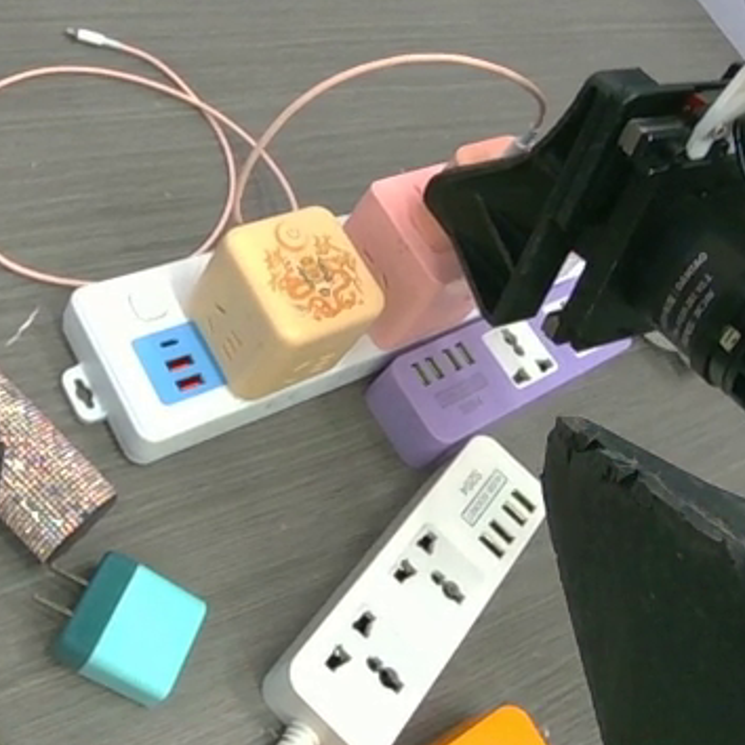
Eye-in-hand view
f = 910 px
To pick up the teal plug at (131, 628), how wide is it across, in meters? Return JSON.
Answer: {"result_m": 0.045}
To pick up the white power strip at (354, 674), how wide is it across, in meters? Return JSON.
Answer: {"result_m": 0.051}
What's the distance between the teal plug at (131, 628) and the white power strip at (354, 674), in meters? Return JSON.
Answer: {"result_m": 0.087}
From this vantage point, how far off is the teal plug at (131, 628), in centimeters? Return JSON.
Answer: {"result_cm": 33.1}
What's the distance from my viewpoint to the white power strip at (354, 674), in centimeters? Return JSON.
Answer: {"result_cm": 34.7}
